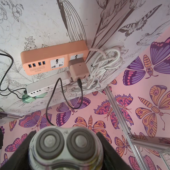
Of the two, the beige adapter @ (77, 70) and the white power strip @ (49, 88), the farther is the white power strip.
Checking the spot at pixel (161, 49) against the spot at pixel (3, 48), the farther from the camera turns out to be the spot at pixel (161, 49).
In the comparison between the spot at pixel (115, 22) and the orange power strip @ (51, 59), the closer to the camera is the orange power strip @ (51, 59).
Looking through the camera, the spot at pixel (44, 73) is about 0.294 m away.
Looking through the camera, the spot at pixel (10, 80) is about 0.248 m away.
The depth of the spot at pixel (130, 58) is 0.488 m.
The camera is separated from the spot at pixel (63, 32) by 0.196 m.
The straight-line distance between the beige adapter @ (77, 70) and the orange power strip @ (51, 59) is 0.066 m.
